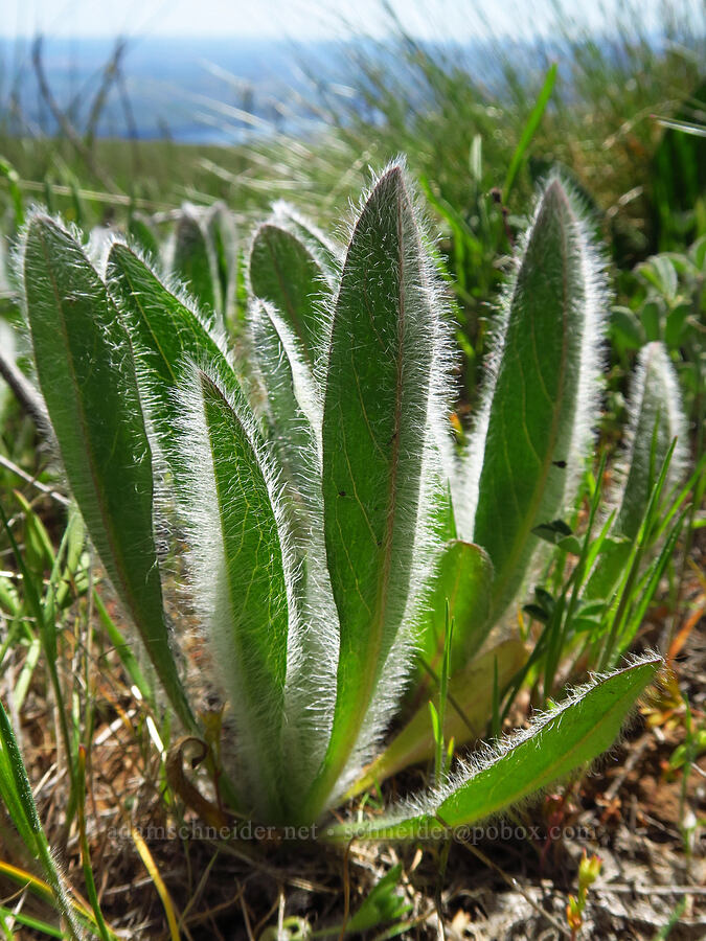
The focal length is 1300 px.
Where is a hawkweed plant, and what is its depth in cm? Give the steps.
Pixel: (334, 491)
Edge pixels: (182, 225), (501, 810)
Size in the image = √((501 − 182)² + (810 − 225)²) = 666 px
True size ≈ 12.9 cm
Distance = focal length × true size ÷ size in the image = 1300 × 12.9 ÷ 666 = 25.2 cm
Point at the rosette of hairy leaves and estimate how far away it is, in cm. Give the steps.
Pixel: (378, 457)
Edge pixels: (315, 812), (393, 164)
Size in the image = √((393 − 315)² + (812 − 164)²) = 653 px
True size ≈ 11.6 cm
Distance = focal length × true size ÷ size in the image = 1300 × 11.6 ÷ 653 = 23.1 cm
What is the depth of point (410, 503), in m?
0.235
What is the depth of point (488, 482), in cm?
28.2
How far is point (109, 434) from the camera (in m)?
0.249
